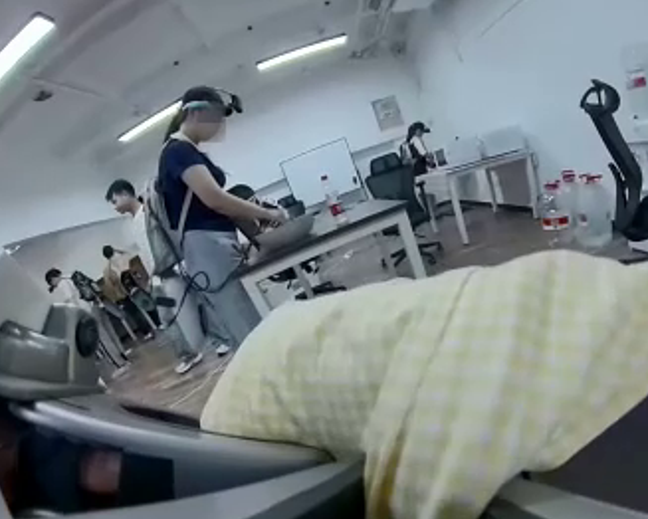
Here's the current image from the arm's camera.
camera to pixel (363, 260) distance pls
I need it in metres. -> about 3.425 m
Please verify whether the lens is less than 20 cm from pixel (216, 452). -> yes
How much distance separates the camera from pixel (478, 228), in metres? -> about 2.893 m
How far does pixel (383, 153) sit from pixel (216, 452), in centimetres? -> about 528.1 cm
